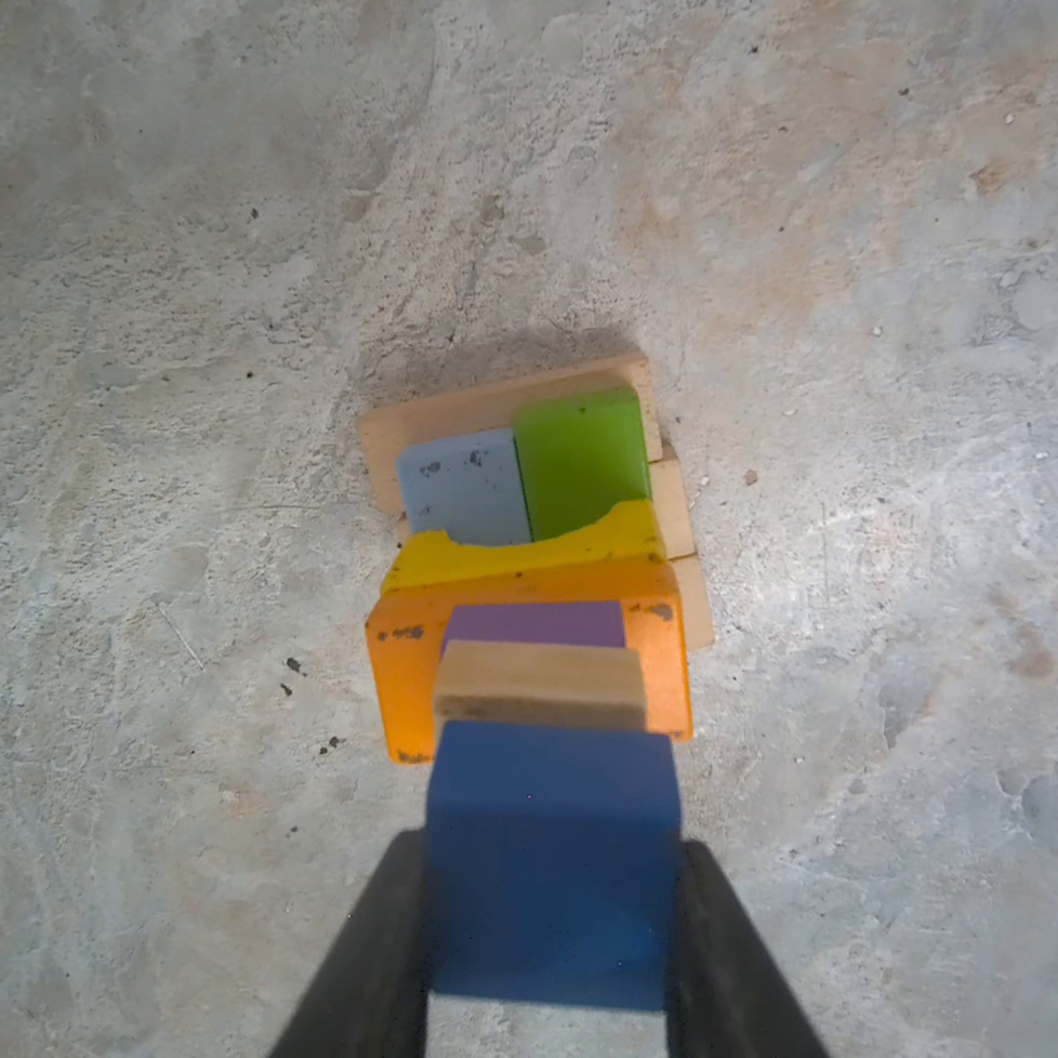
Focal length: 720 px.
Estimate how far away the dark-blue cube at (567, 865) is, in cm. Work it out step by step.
Actual span ≈ 3.0 cm
Endpoints: (428, 857), (677, 873)
Span in pixels = √((677 − 428)² + (873 − 857)²) = 250 px
Distance = focal length × actual span / span in pixels = 720 × 3.0 / 250 = 8.6 cm
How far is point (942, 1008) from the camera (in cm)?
23.3
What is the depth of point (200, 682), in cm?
22.2
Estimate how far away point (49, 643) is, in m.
0.222
